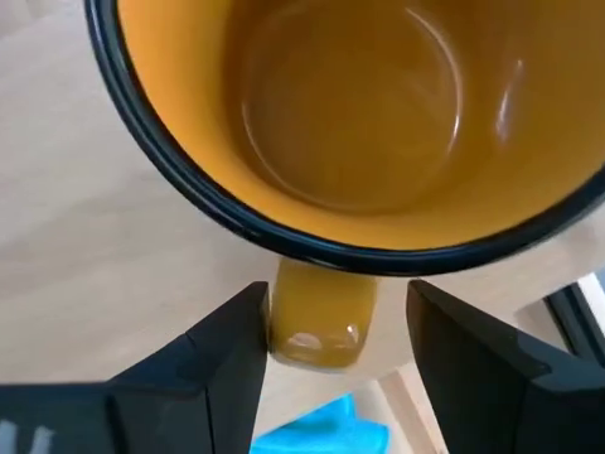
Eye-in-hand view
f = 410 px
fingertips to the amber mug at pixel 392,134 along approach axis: 52 millimetres
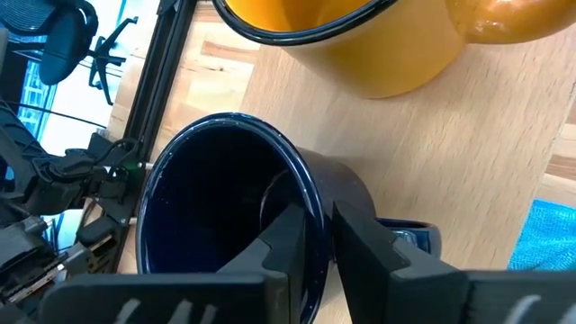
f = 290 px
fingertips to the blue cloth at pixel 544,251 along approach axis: 92 millimetres
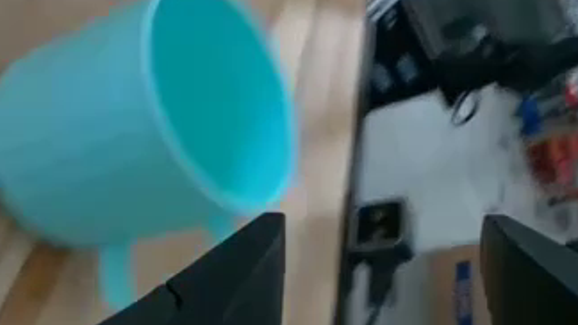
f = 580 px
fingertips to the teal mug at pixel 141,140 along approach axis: 67 millimetres
